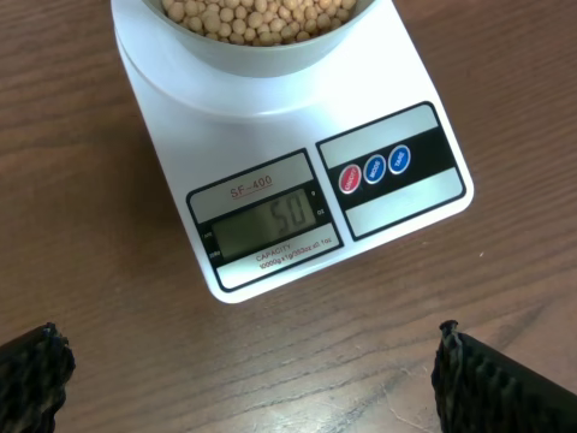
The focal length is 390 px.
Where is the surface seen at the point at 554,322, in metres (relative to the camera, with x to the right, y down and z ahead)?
(0.148, 0.060, 0.230)

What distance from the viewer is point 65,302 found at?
202 mm

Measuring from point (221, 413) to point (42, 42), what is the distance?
23.7cm

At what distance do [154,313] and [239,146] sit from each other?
101mm

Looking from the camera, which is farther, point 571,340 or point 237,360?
point 571,340

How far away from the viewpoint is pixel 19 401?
7.5 centimetres

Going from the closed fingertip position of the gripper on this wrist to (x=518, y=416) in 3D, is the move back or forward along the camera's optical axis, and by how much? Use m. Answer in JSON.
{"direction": "back", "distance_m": 0.021}

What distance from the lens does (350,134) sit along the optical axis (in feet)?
0.695

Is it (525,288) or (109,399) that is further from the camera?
(525,288)

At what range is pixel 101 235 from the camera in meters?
0.209

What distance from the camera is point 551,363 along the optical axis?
0.227 meters

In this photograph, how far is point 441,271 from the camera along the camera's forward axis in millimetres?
227

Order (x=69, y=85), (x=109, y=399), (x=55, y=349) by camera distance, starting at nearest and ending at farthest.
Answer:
(x=55, y=349)
(x=109, y=399)
(x=69, y=85)

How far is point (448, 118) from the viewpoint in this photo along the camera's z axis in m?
0.241

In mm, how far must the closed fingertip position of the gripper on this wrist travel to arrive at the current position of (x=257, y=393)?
128

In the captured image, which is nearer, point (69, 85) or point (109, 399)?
point (109, 399)

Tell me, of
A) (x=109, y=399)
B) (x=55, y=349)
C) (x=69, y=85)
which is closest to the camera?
(x=55, y=349)

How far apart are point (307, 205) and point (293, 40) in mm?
81

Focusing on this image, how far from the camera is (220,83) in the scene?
0.628 ft

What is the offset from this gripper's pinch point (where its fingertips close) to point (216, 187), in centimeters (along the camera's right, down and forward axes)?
(-2.8, -4.9, 10.5)

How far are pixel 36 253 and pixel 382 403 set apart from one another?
0.206 meters

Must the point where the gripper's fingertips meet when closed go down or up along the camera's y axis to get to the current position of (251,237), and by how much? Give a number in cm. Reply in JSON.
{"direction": "up", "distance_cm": 2.3}

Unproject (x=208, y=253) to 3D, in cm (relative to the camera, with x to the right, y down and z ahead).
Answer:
(-4.1, 1.9, 19.8)

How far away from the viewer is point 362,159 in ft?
0.698

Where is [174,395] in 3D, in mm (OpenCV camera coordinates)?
(-61, 95, 202)

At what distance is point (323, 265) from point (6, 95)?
0.679 ft

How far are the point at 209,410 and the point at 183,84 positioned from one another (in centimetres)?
17.0
